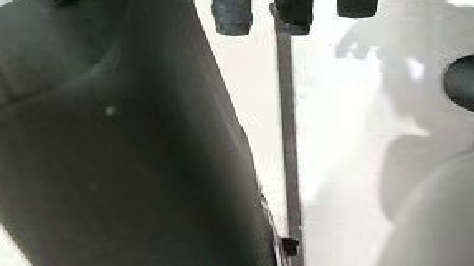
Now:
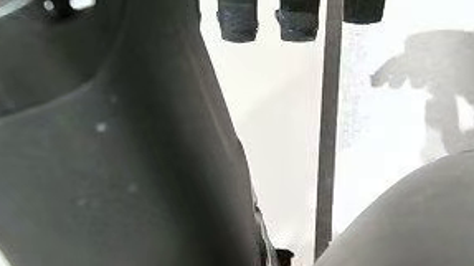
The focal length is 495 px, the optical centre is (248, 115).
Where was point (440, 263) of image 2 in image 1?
out of view
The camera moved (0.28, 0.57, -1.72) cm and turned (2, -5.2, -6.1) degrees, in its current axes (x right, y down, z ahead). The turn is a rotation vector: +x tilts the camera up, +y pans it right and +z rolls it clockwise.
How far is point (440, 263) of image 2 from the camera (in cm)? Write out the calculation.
In image 1: out of view, so can't triangulate
Depth: about 9.3 cm
